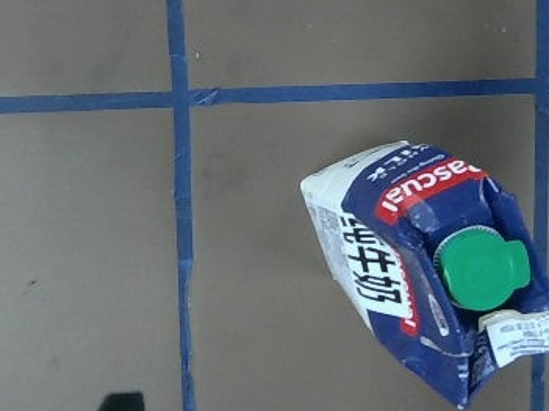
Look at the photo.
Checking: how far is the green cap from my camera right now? 289 millimetres
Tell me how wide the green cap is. 35 millimetres
